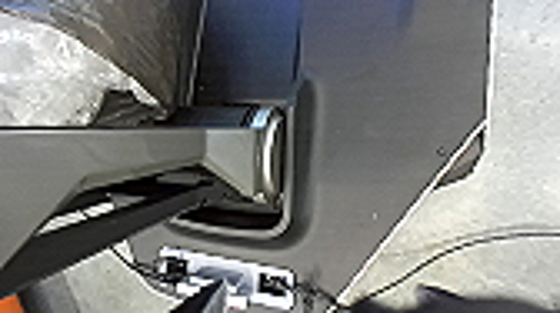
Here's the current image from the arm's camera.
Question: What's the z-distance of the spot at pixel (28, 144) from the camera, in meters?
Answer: around 0.13 meters

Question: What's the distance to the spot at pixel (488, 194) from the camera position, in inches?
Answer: around 24 inches

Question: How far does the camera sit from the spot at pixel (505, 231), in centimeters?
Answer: around 62 centimeters

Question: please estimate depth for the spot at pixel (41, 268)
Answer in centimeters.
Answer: around 14 centimeters

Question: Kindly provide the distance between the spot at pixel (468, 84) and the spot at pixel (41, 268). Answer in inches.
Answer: around 16 inches

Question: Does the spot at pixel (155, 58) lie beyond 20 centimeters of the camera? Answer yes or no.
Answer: yes

